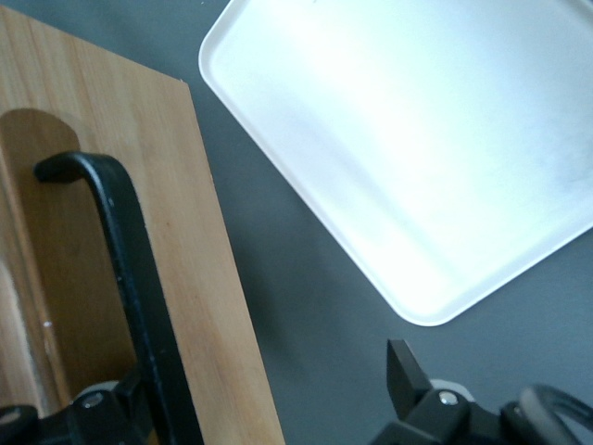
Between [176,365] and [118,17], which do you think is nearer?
[176,365]

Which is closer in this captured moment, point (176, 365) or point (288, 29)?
point (176, 365)

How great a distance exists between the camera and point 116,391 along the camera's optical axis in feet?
0.35

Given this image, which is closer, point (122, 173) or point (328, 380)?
point (122, 173)

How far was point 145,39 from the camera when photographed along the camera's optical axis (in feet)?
1.43

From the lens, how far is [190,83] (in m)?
0.42

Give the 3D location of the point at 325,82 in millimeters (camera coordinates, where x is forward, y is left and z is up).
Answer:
(356, -25, 141)

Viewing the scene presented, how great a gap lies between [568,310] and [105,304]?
34.4 centimetres

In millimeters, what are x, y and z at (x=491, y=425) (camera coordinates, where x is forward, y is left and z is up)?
(91, -49, -52)

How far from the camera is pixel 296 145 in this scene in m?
0.38

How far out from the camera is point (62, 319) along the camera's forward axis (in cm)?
12.8

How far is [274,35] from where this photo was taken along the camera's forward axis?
37.0cm

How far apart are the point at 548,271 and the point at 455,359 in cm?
11.6

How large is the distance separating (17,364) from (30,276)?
0.03 m

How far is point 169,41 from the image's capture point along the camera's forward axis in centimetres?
42.3

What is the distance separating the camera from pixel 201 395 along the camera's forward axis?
0.17m

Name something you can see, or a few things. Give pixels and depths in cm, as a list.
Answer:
- handle [130,260]: 11.8 cm

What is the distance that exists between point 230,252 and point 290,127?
0.626 feet
